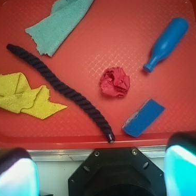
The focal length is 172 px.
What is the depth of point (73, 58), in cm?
29.5
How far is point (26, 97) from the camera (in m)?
0.271
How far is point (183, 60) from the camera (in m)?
0.298
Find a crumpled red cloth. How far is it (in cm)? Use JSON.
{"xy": [115, 81], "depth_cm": 25.6}
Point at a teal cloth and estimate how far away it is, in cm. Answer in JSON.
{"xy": [62, 19], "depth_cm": 29.7}
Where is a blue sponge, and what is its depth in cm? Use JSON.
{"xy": [143, 117], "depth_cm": 26.5}
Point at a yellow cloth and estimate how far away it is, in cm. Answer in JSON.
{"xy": [10, 95], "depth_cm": 26.3}
